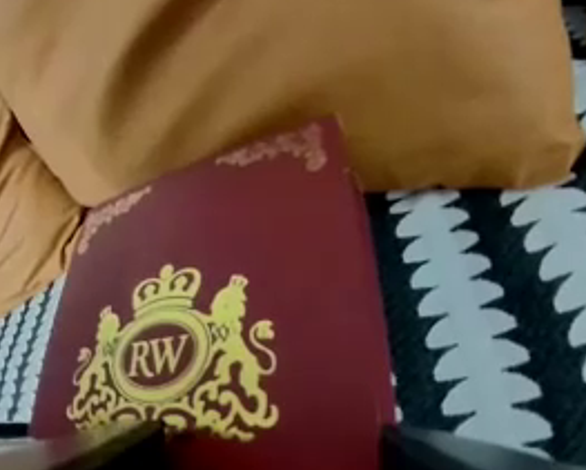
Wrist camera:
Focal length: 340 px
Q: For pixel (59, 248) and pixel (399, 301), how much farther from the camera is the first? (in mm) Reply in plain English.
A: Around 181 millimeters deeper.
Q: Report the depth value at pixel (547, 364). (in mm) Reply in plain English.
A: Depth: 121 millimeters.
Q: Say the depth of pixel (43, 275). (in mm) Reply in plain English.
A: Approximately 357 millimeters.
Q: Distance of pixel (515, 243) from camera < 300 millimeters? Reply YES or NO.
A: YES.
